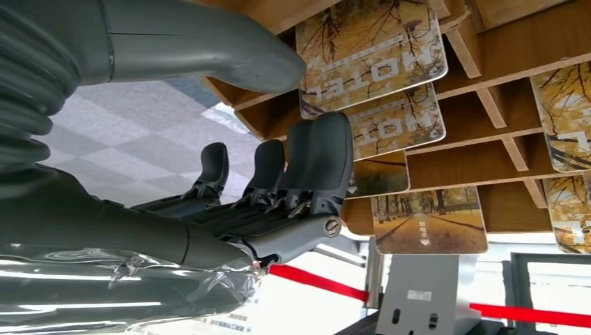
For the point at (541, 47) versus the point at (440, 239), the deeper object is the point at (440, 239).
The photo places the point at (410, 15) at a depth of 12.7 centimetres.
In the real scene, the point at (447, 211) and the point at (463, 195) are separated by 1.3 centimetres, point to point.
